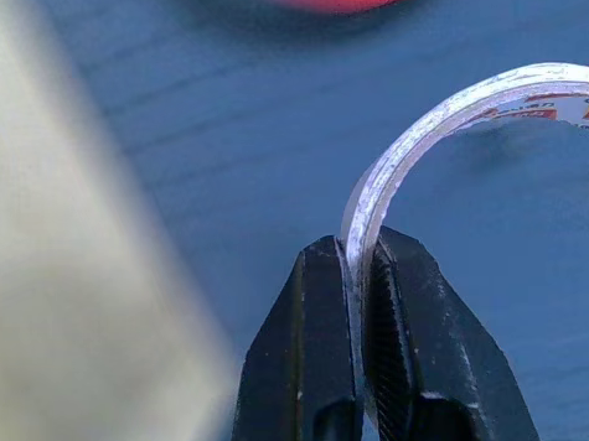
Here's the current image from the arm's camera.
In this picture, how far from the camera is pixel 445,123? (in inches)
About 3.3 in.
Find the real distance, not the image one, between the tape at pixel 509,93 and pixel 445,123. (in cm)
About 1.2 cm.
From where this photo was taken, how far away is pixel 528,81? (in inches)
About 3.2 in.
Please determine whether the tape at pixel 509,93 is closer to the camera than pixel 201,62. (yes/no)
Yes.
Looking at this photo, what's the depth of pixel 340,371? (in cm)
About 6.1 cm.
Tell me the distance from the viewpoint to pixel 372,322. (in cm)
About 7.8 cm.
